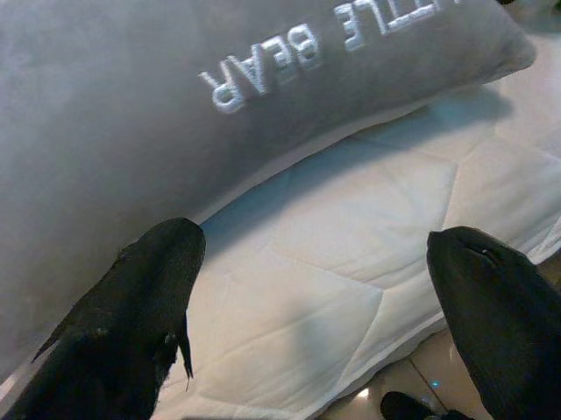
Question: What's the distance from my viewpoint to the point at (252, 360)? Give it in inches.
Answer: 10.2

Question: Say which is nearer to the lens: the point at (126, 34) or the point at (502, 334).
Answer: point at (502, 334)

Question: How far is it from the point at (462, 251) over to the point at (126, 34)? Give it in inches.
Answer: 6.9

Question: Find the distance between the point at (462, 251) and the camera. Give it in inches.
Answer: 3.4

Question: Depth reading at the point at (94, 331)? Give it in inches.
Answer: 2.3

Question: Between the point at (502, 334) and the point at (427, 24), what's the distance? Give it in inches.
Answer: 7.1

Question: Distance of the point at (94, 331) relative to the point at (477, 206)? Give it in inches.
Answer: 11.0

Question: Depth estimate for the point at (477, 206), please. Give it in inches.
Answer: 10.7

